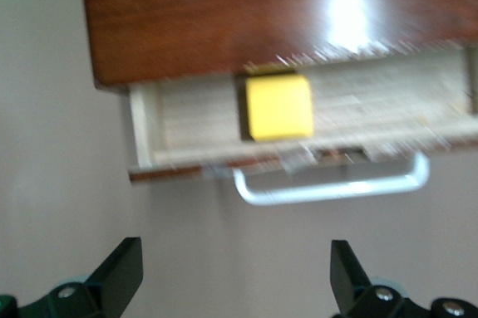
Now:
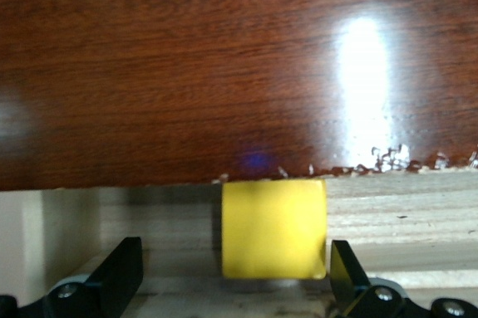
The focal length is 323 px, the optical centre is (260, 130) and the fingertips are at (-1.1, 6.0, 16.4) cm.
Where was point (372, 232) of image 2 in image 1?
[340, 120]
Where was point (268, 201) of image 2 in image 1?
[276, 91]
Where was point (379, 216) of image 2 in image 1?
[344, 109]
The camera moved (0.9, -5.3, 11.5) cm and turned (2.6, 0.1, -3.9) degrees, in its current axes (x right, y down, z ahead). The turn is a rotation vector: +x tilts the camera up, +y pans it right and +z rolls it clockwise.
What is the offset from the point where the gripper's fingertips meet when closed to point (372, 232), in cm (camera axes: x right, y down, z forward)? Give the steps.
In image 1: (340, 120)
Lens distortion: small
Corrected for the turn = (340, 120) rotated by (-2.6, -0.1, 3.9) degrees = (339, 140)
Shift in y = 140 - 232 = -92 px
Pixels from centre = 140 - 130 = 10 px
Depth = (focal length * move down - pixels from centre * move ahead) / shift = (323 * (-5.3) - 10 * 11.5) / (-92) = (-1711.9 - 115) / (-92) = -1826.9 / (-92) = 19.9 cm
Right of the camera = (x - centre x) * depth / focal length = (372 - 260) * 19.9 / 323 = 6.9 cm
Down from the camera = (y - centre y) * depth / focal length = (232 - 130) * 19.9 / 323 = 6.3 cm
Offset = (right, down, depth) - fingertips = (6.9, 6.3, 19.9) - (-1.1, 6.0, 16.4) = (8.0, 0.3, 3.5) cm
Is that point where the fingertips would close? no
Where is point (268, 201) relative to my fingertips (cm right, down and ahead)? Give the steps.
In image 1: (276, 91)
Lens distortion: small
Corrected for the turn = (276, 91) rotated by (-2.6, -0.1, 3.9) degrees = (277, 107)
Shift in y = 107 - 201 = -94 px
Pixels from centre = 107 - 130 = -23 px
Depth = (focal length * move down - pixels from centre * move ahead) / shift = (323 * (-5.3) - (-23) * 11.5) / (-94) = (-1711.9 - (-264.5)) / (-94) = -1447.4 / (-94) = 15.4 cm
Right of the camera = (x - centre x) * depth / focal length = (268 - 260) * 15.4 / 323 = 0.4 cm
Down from the camera = (y - centre y) * depth / focal length = (201 - 130) * 15.4 / 323 = 3.4 cm
Offset = (right, down, depth) - fingertips = (0.4, 3.4, 15.4) - (-1.1, 6.0, 16.4) = (1.5, -2.6, -1.0) cm
Is that point where the fingertips would close? no
